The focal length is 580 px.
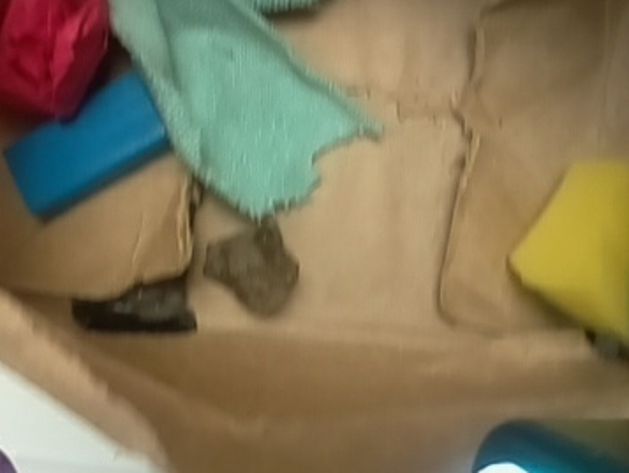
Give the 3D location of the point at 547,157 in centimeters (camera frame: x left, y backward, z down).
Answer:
(-9.3, -24.7, -3.1)

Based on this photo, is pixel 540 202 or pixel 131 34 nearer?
pixel 131 34

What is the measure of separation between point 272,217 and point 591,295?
118 mm

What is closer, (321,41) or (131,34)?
(131,34)

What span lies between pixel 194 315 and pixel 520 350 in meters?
0.129

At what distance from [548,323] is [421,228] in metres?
0.062

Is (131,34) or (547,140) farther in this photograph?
(547,140)

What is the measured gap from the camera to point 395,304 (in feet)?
0.798

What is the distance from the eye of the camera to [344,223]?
0.244 metres

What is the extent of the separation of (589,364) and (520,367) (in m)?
0.025

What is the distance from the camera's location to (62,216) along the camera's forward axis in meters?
0.227

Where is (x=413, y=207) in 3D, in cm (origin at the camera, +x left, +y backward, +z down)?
(-4.0, -24.7, -1.2)

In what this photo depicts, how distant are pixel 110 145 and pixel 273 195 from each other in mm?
67

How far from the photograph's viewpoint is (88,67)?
205 mm

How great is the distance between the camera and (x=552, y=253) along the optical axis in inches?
8.73

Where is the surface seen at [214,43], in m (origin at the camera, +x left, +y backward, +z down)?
(0.039, -0.231, -0.076)

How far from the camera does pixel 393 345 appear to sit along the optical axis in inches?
9.49

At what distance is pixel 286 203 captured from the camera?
23.8 cm

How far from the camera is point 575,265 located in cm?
21.3

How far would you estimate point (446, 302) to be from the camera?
0.796ft

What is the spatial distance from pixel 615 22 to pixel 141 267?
20.9 centimetres
